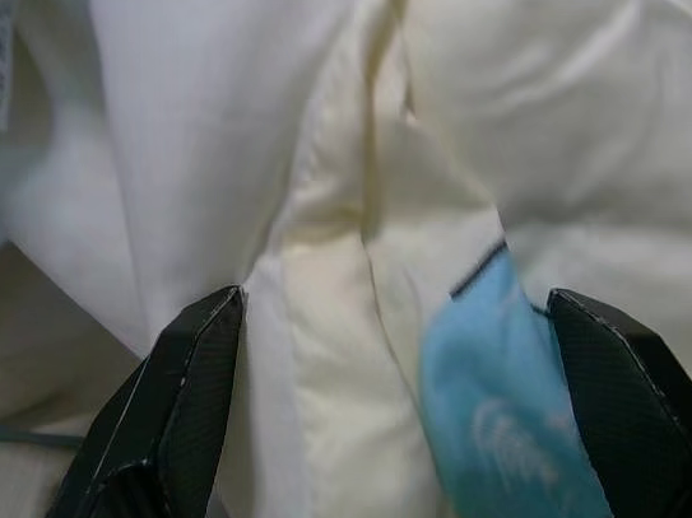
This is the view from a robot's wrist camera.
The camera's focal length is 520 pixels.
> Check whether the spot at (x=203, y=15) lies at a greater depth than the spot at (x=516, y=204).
no
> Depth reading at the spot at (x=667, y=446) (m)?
around 0.074 m
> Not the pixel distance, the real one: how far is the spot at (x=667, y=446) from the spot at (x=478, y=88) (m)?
around 0.070 m
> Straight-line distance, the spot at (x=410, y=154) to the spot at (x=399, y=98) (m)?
around 0.011 m
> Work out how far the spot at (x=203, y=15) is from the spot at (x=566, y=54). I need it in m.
around 0.070 m
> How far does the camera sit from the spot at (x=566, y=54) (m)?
around 0.100 m
